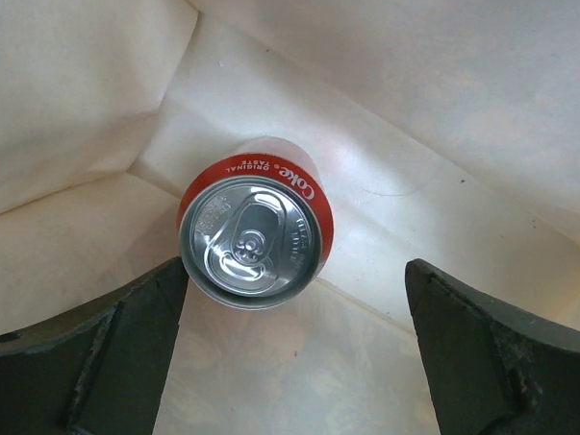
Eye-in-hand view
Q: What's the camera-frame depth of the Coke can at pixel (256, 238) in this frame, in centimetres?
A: 13.1 centimeters
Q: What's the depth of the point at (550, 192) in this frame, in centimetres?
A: 20.3 centimeters
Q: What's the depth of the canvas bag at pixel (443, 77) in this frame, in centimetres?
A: 16.6 centimeters
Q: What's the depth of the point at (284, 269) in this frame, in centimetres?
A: 13.4 centimeters
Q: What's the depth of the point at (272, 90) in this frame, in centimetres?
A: 22.7 centimeters
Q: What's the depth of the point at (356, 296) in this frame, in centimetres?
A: 26.6 centimeters
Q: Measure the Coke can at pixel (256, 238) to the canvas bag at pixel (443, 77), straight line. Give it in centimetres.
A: 11.2 centimeters
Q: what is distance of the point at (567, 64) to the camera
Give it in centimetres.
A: 12.6 centimeters
